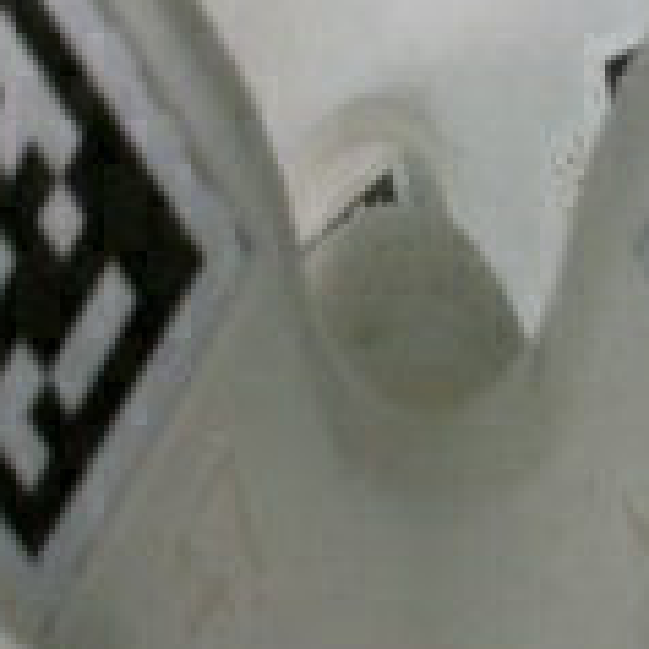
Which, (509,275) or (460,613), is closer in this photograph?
(460,613)

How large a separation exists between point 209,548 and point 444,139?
0.115 m

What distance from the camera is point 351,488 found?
0.069m

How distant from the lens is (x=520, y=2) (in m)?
0.170

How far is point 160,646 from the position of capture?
71 mm

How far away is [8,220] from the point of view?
63mm

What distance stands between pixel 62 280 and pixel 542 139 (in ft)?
0.425

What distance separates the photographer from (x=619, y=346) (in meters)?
0.064

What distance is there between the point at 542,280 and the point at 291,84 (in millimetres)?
58

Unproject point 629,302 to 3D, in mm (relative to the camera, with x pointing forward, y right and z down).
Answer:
(63, 23, -1)

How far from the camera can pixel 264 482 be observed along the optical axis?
0.224 ft

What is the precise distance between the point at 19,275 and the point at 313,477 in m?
0.023

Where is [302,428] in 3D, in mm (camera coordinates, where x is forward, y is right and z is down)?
(67, -2, 5)

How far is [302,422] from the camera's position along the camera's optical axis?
0.067 m

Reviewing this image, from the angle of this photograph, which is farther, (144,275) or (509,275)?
(509,275)

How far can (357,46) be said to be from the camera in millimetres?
172

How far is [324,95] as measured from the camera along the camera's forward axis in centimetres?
17.3

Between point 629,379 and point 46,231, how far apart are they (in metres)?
0.043

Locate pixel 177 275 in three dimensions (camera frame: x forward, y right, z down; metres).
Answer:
(0.064, -0.011, -0.002)

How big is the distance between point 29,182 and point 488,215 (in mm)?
128
